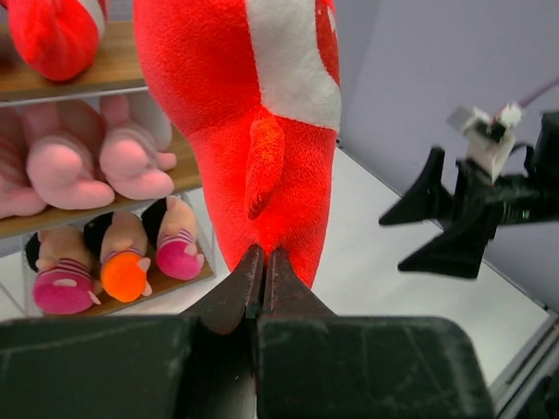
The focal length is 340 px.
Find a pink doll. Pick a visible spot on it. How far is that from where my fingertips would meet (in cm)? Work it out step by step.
Where the fingertips would meet: pixel (268, 251), depth ≈ 14.9 cm
Pink doll: pixel (169, 220), depth ≈ 61.6 cm
Ahead = object depth - fingertip depth = 61.6 - 14.9 = 46.7 cm
Right of the fingertips ≈ -19.6 cm
Down from the fingertips ≈ -0.6 cm
Distance = √(ahead² + right² + down²) = √(46.7² + (-19.6)² + (-0.6)²) = 50.6 cm
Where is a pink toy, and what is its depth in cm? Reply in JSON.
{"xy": [134, 161], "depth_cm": 39.6}
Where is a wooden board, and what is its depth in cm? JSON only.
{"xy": [115, 70], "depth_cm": 36.6}
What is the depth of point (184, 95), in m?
0.136
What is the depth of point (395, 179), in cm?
98.7
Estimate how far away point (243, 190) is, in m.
0.141
